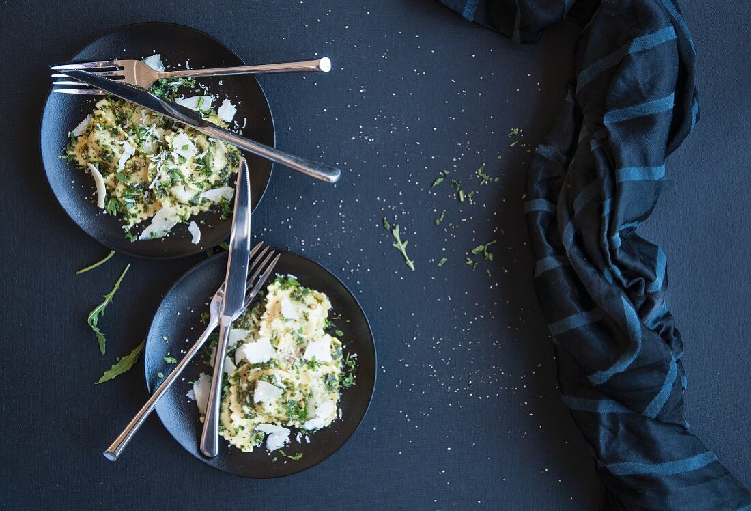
[request] I need the length of the herb garnish at (102,311). Give it in inches.
[reply] 3
[request] Measure longest side of the silver fork at (152,75). Give it in inches.
[reply] 8
[request] how big is the silver knife at (228,305) lengthwise
Give it in inches.
[reply] 9
[request] Camera-to-black plate at (82,106) range in inches?
[reply] 26
